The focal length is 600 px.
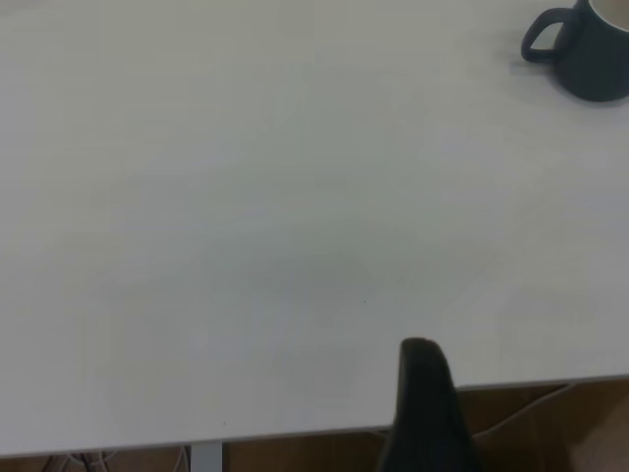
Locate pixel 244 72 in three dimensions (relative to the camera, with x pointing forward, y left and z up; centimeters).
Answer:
(59.6, 7.6, 16.9)

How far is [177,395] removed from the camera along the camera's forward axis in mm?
462

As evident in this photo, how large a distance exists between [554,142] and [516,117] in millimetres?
42

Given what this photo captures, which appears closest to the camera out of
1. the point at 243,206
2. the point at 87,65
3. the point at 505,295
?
the point at 505,295

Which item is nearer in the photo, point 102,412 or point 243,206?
point 102,412

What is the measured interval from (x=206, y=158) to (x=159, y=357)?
0.611 feet

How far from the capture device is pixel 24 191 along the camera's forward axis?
540mm

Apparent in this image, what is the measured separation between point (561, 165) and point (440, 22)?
198mm

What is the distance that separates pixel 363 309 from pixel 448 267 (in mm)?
81

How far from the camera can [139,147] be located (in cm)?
55.8

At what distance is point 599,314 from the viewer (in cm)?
48.8

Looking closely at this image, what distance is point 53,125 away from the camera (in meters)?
0.570

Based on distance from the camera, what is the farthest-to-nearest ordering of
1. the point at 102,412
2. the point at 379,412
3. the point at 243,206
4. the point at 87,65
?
1. the point at 87,65
2. the point at 243,206
3. the point at 102,412
4. the point at 379,412

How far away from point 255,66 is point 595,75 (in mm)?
318

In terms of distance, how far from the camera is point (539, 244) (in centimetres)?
51.5

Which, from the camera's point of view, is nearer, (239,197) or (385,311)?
(385,311)

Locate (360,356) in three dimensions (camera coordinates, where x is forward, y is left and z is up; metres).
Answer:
(0.474, -0.031, -0.089)

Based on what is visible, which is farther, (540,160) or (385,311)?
(540,160)

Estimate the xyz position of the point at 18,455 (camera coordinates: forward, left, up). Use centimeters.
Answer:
(44.8, 22.4, -15.7)

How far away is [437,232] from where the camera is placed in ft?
1.706

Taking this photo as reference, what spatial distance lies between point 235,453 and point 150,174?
0.865 m

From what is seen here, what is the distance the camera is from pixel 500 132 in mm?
564

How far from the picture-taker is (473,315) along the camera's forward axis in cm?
48.8
